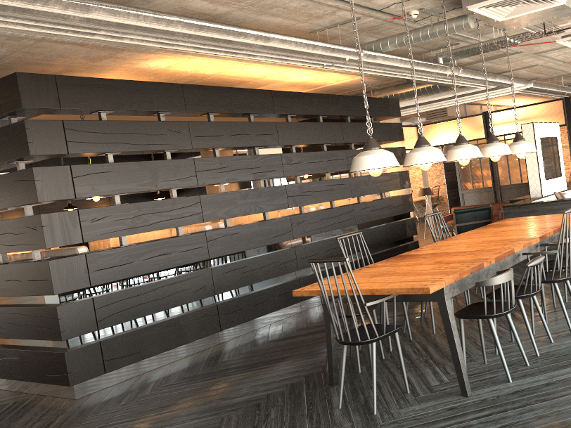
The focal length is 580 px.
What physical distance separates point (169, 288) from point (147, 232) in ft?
5.35

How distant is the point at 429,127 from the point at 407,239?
569cm

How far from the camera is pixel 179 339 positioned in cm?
628

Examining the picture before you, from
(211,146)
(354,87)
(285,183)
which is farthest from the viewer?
(285,183)

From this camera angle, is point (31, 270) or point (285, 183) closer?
point (31, 270)

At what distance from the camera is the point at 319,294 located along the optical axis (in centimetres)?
411

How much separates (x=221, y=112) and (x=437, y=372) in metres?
3.91

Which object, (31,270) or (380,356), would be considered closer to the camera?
(380,356)

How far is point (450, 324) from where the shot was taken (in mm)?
3672

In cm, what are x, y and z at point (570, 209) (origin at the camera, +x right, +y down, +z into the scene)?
(227, -3, 436)

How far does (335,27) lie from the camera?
19.7ft

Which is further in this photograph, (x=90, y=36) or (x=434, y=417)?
(x=90, y=36)

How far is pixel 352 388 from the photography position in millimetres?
4337

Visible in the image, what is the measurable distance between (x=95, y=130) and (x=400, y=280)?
3.33 metres

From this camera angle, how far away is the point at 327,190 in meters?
7.92

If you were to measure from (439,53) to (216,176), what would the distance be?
2.97 meters

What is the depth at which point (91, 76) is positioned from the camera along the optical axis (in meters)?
7.49

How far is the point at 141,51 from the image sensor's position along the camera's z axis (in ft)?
21.4

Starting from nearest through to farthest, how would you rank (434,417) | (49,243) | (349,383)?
(434,417), (349,383), (49,243)

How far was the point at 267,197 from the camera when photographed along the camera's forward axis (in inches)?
284

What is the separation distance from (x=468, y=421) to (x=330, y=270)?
4.58 metres

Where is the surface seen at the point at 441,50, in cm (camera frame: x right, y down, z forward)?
(203, -219, 755)

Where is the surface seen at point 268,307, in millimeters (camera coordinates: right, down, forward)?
(-158, 1076, 7081)
